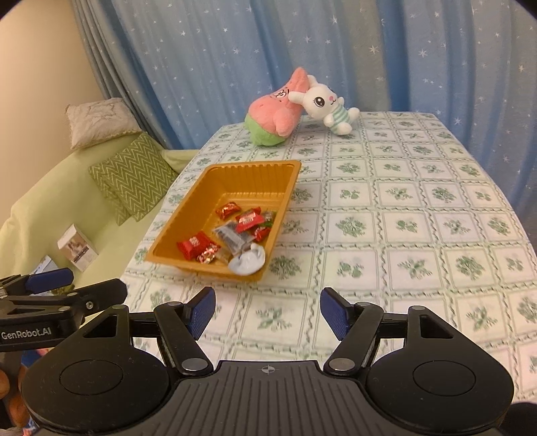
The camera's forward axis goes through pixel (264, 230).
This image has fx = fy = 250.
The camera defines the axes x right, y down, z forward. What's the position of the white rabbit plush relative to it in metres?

(0.158, -0.337, 0.589)

